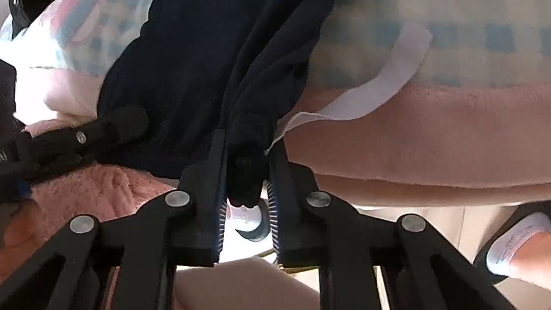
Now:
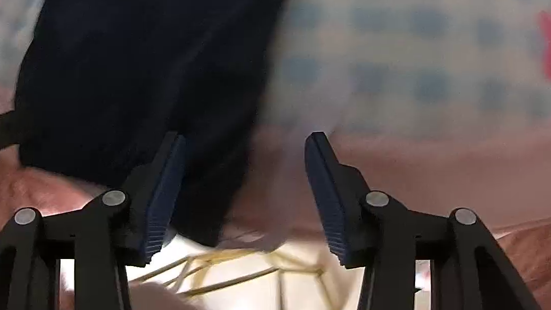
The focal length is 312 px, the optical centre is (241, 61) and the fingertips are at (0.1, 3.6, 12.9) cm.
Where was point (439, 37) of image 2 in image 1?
out of view
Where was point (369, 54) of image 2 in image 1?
[441, 14]
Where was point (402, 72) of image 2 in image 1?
[471, 27]
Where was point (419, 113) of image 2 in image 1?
[490, 63]
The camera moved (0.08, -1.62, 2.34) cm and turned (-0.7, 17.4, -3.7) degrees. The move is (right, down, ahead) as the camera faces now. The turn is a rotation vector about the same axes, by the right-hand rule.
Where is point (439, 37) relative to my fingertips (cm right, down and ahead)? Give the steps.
In image 1: out of view, so can't triangulate
Depth ≈ 11.6 cm
Right of the camera ≈ 8.6 cm
Down from the camera ≈ -1.0 cm
From the fingertips = (right, down, depth) - fingertips = (8.6, -1.0, 11.6) - (0.1, 3.6, 12.9) = (8.5, -4.6, -1.3) cm
Between the fingers? no
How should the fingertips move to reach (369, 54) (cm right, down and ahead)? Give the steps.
In image 1: (441, 14)
Lens distortion: too large to triangulate
Depth ≈ 12.6 cm
Right of the camera ≈ 5.5 cm
Down from the camera ≈ -0.3 cm
From the fingertips = (right, down, depth) - fingertips = (5.5, -0.3, 12.6) - (0.1, 3.6, 12.9) = (5.4, -3.9, -0.3) cm
Between the fingers? no
